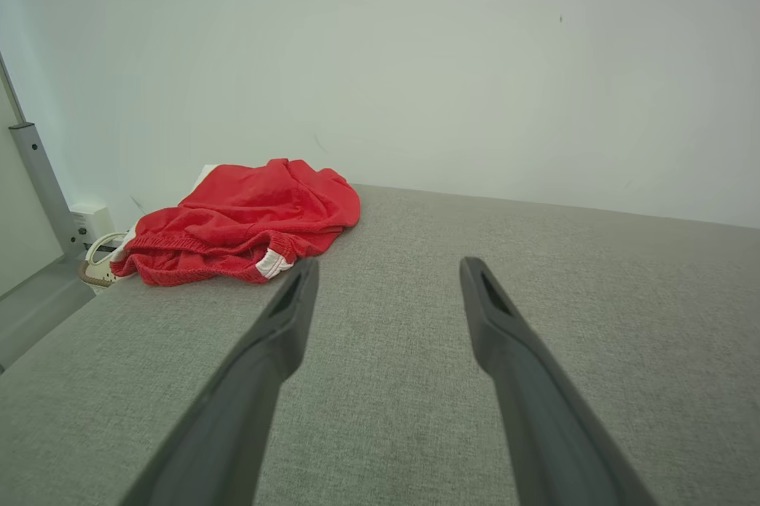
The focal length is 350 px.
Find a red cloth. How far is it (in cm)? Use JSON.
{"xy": [260, 226], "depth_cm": 31.7}
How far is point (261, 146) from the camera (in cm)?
68.4
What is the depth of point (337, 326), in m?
0.253
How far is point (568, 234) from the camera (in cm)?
37.1
